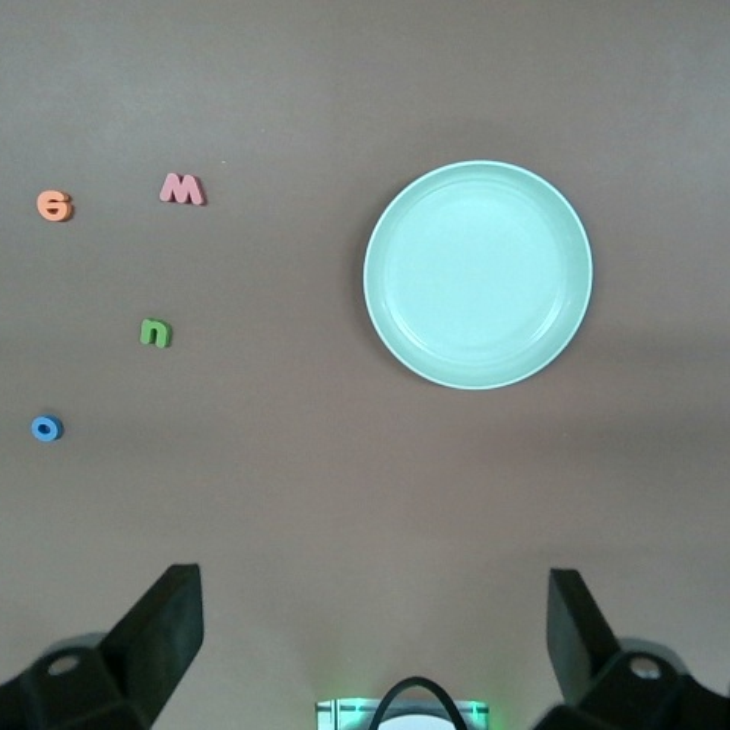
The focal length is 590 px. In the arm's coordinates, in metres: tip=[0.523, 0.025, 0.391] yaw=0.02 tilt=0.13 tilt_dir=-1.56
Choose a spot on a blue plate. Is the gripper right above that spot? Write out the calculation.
Blue plate: pixel (478, 262)
Spot straight below the gripper: (403, 328)
Offset right in the picture ≈ 0.068 m
Offset up in the picture ≈ 0.059 m
Picture right, in the arm's axes = (cos(yaw), sin(yaw)) = (cos(0.02), sin(0.02)) = (1.000, 0.020)
Picture up, in the arm's axes = (-sin(yaw), cos(yaw)) = (-0.020, 1.000)
Move = offset right × picture right + offset up × picture up = 0.068 × (1.000, 0.020) + 0.059 × (-0.020, 1.000) = (0.067, 0.060) m
New position = tip + move = (0.523, 0.025) + (0.067, 0.060) = (0.590, 0.085) m
Length of the move = √(0.067² + 0.060²) = 0.090 m
Lined up (within 0.02 m)? 0.090 ≥ 0.02, so no
